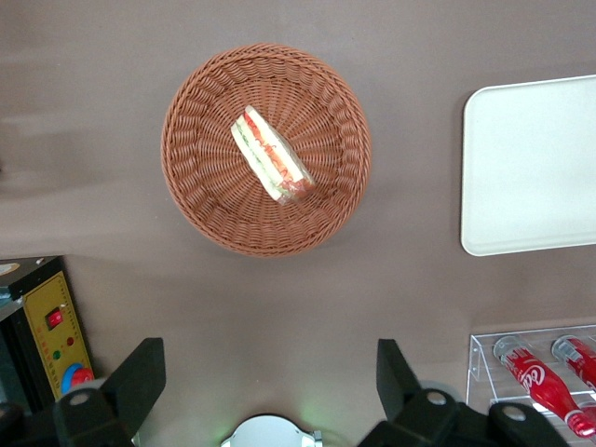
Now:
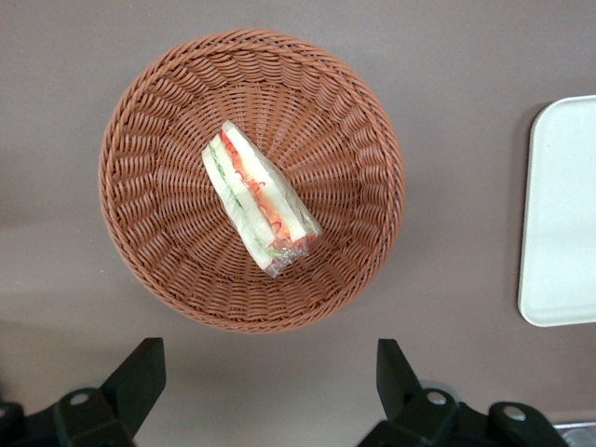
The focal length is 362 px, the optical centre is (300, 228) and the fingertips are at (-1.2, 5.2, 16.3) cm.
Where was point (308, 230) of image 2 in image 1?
[305, 176]
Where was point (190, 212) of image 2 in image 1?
[221, 171]
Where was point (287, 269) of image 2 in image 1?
[290, 213]
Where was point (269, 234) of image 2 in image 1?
[279, 178]
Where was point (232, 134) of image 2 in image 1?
[252, 114]
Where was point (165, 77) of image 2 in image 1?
[207, 76]
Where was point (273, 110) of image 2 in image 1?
[280, 97]
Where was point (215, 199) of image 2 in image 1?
[239, 162]
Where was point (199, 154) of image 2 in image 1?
[229, 129]
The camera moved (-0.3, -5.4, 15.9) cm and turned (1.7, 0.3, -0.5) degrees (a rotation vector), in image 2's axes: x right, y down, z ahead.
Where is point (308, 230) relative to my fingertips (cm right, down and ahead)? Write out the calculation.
Same point in image 1: (305, 176)
Lens distortion: small
With the camera's turn undone = (305, 176) rotated by (-1.7, -0.3, 0.5) degrees = (303, 187)
Disparity in y = 187 - 230 = -43 px
Pixels from centre = 187 - 228 = -41 px
Depth = (focal length × move down - pixels from centre × move ahead) / disparity = (362 × (-5.4) - (-41) × 15.9) / (-43) = (-1954.8 - (-651.9)) / (-43) = -1302.9 / (-43) = 30.3 cm
Right of the camera = (x - centre x) × depth / focal length = (308 - 300) × 30.3 / 362 = 0.7 cm
Down from the camera = (y - centre y) × depth / focal length = (230 - 228) × 30.3 / 362 = 0.2 cm
Offset = (right, down, depth) - fingertips = (0.7, 0.2, 30.3) - (-1.2, 5.2, 16.3) = (1.9, -5.0, 14.0) cm
Would closing now pinch that exact spot? no
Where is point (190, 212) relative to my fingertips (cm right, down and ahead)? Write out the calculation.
Same point in image 1: (221, 171)
Lens distortion: small
With the camera's turn undone = (221, 171) rotated by (-1.7, -0.3, 0.5) degrees = (220, 181)
Disparity in y = 181 - 212 = -31 px
Pixels from centre = 181 - 228 = -47 px
Depth = (focal length × move down - pixels from centre × move ahead) / disparity = (362 × (-5.4) - (-47) × 15.9) / (-31) = (-1954.8 - (-747.3)) / (-31) = -1207.5 / (-31) = 39.0 cm
Right of the camera = (x - centre x) × depth / focal length = (190 - 300) × 39.0 / 362 = -11.9 cm
Down from the camera = (y - centre y) × depth / focal length = (212 - 228) × 39.0 / 362 = -1.7 cm
Offset = (right, down, depth) - fingertips = (-11.9, -1.7, 39.0) - (-1.2, 5.2, 16.3) = (-10.7, -6.9, 22.7) cm
Would closing now pinch that exact spot? no
